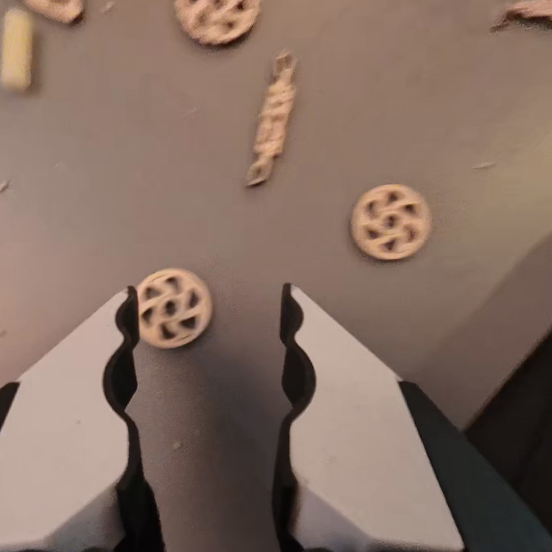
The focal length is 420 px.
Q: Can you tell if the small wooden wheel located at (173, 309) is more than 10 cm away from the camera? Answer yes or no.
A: Yes.
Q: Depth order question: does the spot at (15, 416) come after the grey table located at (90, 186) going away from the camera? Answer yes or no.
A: No.
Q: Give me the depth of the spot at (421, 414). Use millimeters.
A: Looks like 86 mm.
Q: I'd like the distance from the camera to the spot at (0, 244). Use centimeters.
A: It's roughly 15.8 cm from the lens.
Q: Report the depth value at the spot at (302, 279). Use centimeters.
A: Close to 18.5 cm.
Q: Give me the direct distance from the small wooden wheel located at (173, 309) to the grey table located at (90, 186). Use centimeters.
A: It's about 6.1 cm.
